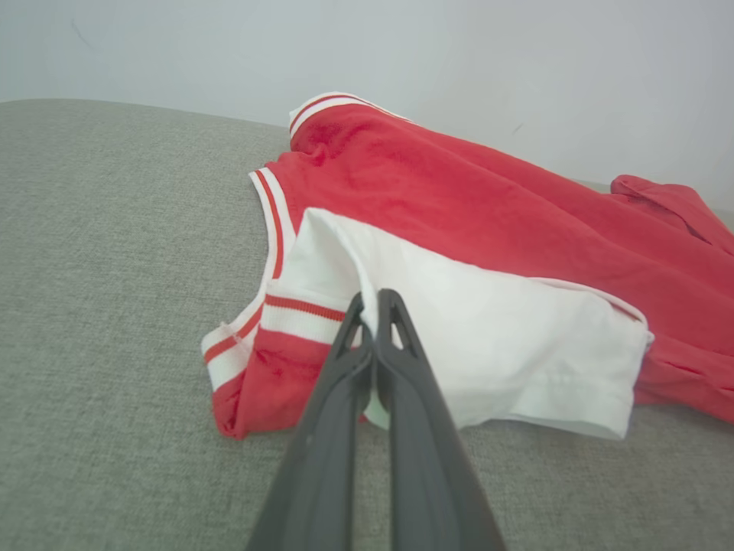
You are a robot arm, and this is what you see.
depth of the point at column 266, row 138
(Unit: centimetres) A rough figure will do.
33 cm
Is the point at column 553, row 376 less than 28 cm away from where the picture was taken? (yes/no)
yes
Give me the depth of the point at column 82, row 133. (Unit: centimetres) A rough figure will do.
28 cm
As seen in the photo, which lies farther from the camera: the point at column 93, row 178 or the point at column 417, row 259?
the point at column 93, row 178
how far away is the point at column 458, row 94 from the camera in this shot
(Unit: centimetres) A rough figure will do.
54 cm
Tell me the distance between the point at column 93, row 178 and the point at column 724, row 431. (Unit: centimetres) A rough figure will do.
37 cm
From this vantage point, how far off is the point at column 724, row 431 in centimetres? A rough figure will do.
16 cm
